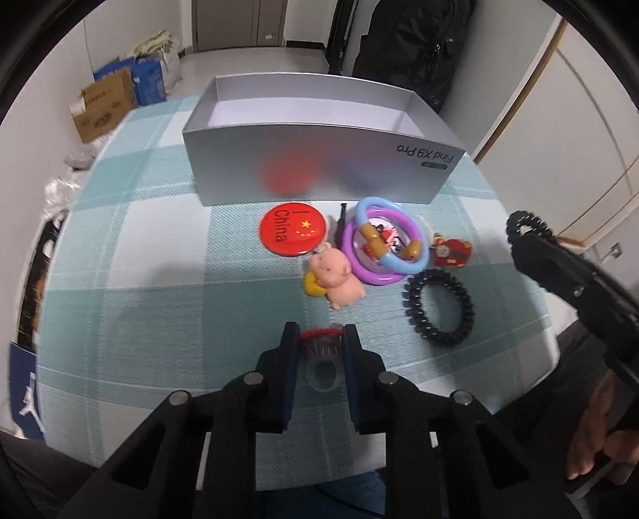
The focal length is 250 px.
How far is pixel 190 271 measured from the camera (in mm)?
133

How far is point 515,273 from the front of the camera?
17.3 cm

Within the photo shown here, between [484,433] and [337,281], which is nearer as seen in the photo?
[484,433]

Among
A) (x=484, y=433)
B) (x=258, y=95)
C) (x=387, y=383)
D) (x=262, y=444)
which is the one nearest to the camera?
(x=484, y=433)

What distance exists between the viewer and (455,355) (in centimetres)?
13.3

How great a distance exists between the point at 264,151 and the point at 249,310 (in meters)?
0.09

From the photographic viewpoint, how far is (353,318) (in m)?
0.14

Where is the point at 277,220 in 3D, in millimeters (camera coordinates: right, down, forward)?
(-26, -33, 152)

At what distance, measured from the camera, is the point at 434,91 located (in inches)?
13.78

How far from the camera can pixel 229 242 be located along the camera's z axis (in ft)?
0.48

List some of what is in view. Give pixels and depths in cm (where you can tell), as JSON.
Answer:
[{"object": "box", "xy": [320, 160], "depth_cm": 13.7}, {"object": "clear ring", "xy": [322, 365]}, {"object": "desk", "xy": [140, 256], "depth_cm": 13.0}]

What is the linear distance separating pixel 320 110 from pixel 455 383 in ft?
0.79

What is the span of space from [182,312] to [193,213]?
0.07m

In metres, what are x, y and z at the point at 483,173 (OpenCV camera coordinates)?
(0.356, -0.214, 0.415)

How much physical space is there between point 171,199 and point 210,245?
0.06m

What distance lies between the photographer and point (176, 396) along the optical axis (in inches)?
2.52

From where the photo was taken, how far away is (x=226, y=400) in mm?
64

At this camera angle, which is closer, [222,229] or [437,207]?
[222,229]
